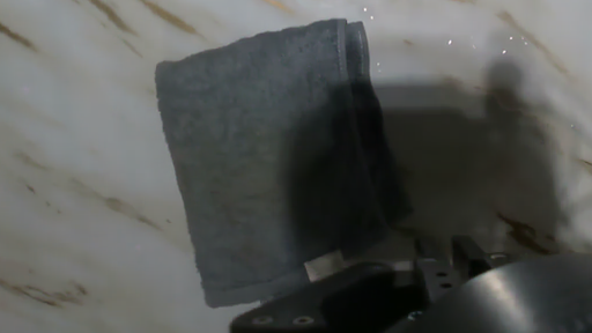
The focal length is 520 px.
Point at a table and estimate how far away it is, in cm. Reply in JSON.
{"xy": [71, 208], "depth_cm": 43.2}
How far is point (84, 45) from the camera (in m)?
0.40
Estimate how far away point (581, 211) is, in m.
0.45
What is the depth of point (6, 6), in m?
0.39
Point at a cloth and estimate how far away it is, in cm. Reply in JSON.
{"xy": [261, 150], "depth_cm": 38.2}
